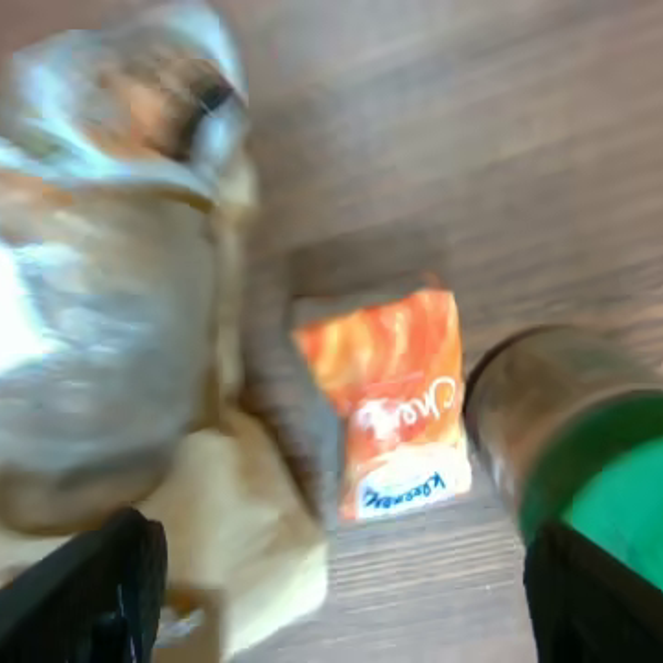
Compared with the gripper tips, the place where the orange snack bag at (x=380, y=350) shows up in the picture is higher.
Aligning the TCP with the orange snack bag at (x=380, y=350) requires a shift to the right.
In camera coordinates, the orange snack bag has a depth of 18.3 centimeters.
